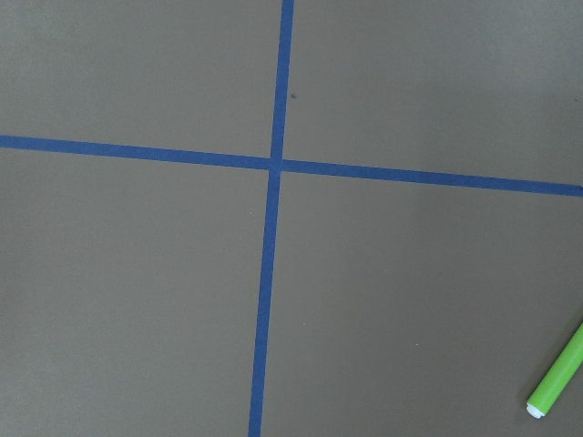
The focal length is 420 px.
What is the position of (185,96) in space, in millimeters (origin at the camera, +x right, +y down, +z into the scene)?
(-89, -104, 354)

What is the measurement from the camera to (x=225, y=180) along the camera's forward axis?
0.354 meters

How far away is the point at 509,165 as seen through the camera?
0.366 metres

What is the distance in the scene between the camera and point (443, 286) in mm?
360

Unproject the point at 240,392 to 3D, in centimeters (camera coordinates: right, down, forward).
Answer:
(-4.2, 14.3, 35.0)

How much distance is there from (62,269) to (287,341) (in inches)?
7.64

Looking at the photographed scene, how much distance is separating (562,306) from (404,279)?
14.1cm

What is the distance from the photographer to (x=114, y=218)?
1.145ft

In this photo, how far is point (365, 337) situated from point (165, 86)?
0.270m

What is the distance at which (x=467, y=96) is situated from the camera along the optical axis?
366 mm

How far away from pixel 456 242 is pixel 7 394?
15.43 inches

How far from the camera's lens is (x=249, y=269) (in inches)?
13.90

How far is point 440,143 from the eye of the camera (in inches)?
14.30

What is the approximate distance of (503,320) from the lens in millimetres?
362

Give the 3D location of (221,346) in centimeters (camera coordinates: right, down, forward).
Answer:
(-5.8, 10.4, 35.0)

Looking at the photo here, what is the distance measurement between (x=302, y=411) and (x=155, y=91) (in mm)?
294

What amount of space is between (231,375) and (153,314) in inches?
3.23

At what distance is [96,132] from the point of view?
1.148ft
